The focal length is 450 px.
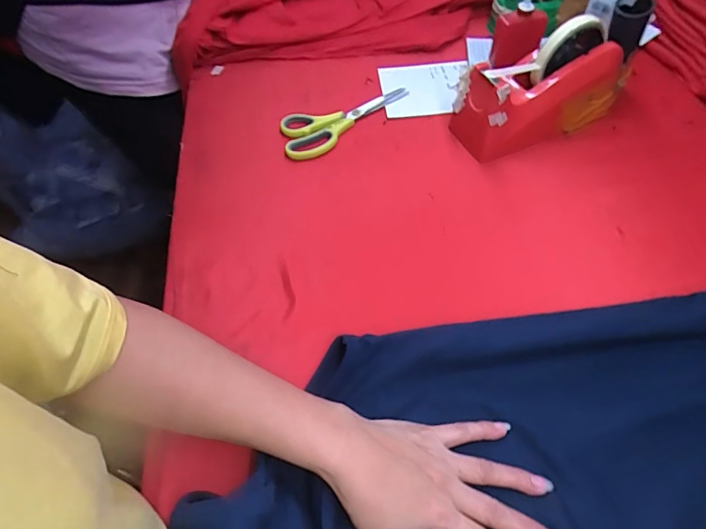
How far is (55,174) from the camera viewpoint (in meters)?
1.230

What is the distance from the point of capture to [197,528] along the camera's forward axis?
0.912ft

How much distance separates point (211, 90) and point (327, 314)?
39.7 cm

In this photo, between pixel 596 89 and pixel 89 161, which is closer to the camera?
pixel 596 89

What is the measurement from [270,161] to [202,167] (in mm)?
87

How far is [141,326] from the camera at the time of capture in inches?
12.69

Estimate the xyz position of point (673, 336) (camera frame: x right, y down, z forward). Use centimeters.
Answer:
(27.5, 6.2, 39.0)

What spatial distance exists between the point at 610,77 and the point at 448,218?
25.1 centimetres

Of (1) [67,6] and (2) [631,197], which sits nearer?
(2) [631,197]

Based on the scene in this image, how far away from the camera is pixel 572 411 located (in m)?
0.369

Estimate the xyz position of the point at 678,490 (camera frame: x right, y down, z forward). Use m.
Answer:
(0.243, 0.169, 0.339)

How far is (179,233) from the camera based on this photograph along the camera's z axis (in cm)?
50.4

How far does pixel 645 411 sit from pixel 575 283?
0.126 meters

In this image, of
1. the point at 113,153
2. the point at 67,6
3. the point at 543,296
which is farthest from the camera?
the point at 113,153

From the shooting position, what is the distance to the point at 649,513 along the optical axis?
33.3cm

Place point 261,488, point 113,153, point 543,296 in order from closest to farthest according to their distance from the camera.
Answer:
point 261,488
point 543,296
point 113,153

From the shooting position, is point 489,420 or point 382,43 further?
point 382,43

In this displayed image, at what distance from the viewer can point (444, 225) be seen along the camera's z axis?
1.587 ft

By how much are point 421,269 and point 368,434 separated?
0.594 feet

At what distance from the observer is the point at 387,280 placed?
1.475ft

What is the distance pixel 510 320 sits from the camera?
0.411 m

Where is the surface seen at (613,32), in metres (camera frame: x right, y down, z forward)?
(0.308, -0.274, 0.536)

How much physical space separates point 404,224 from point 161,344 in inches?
10.71
